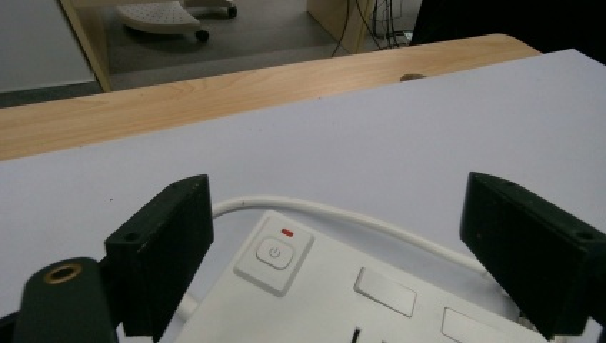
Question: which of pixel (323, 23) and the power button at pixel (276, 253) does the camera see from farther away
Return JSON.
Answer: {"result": "pixel (323, 23)"}

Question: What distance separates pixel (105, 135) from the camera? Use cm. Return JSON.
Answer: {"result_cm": 27.0}

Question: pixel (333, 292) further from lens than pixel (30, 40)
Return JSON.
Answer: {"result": false}

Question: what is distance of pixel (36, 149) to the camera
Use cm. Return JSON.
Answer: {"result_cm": 25.2}

